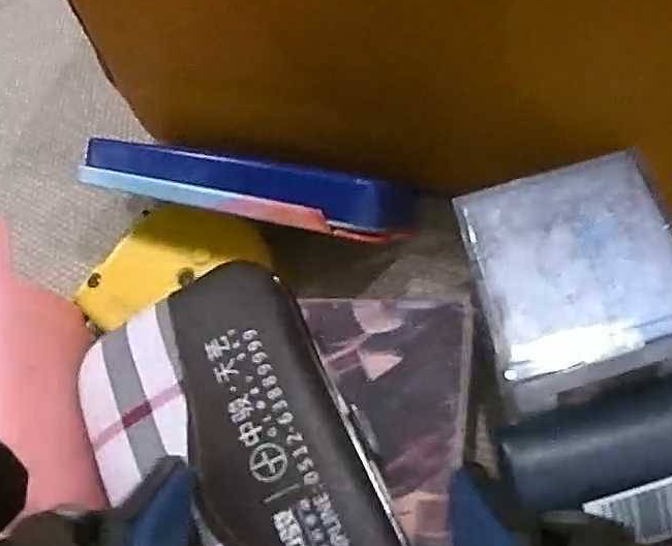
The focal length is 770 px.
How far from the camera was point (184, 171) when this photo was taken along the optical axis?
220 millimetres

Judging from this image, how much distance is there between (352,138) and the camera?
238 millimetres

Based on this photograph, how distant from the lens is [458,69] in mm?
200

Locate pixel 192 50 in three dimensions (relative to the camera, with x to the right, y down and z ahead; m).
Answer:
(-0.044, -0.068, 0.225)

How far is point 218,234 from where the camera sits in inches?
9.11

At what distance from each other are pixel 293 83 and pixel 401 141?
0.123 feet

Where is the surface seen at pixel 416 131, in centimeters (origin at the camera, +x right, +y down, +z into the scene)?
(2.4, -4.2, 22.7)

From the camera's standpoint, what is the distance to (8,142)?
1.082 feet

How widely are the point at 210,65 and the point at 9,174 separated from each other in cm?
14.2

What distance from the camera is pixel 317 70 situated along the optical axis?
0.712 ft

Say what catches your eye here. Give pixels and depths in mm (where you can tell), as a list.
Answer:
- clear cube [579, 283]
- blue tin [234, 195]: 214 mm
- plaid-and-black case [276, 426]

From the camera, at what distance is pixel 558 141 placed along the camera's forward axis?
21.1 cm

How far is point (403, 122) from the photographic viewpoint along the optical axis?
22.5cm
